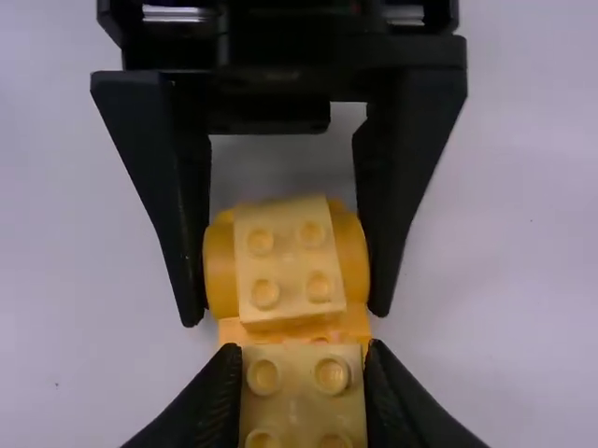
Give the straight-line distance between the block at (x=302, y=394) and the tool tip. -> 8 millimetres
